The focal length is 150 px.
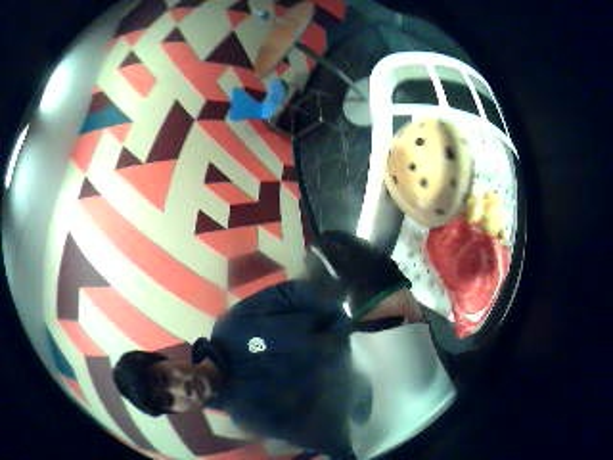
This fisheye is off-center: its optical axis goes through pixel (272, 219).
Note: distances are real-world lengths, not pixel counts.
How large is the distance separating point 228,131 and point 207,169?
54.6cm

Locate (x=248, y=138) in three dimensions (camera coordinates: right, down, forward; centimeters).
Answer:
(-27.2, -92.8, 155.7)

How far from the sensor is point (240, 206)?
1.337 meters

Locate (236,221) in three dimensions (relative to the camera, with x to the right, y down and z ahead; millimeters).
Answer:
(-304, 11, 1263)

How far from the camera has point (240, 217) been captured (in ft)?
4.251

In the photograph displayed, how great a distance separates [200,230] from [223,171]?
0.619 meters

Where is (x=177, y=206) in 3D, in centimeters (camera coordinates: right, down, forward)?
(-74.4, -11.0, 104.3)

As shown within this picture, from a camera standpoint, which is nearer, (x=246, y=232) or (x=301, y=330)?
(x=301, y=330)

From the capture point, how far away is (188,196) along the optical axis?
111.7 cm

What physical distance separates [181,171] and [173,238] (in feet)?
1.931

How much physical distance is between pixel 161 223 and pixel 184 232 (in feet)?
0.626

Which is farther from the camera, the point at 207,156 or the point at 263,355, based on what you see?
the point at 207,156

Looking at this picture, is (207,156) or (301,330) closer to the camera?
(301,330)

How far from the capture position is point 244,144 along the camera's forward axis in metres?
1.521

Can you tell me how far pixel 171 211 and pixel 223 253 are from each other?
1.706 ft

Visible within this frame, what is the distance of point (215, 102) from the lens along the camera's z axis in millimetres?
1295

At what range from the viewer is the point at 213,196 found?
4.066 ft

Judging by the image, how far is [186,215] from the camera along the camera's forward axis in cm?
106.3

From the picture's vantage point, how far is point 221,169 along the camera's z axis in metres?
1.338

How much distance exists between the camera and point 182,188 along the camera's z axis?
3.636 ft

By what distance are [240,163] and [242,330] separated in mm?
1439
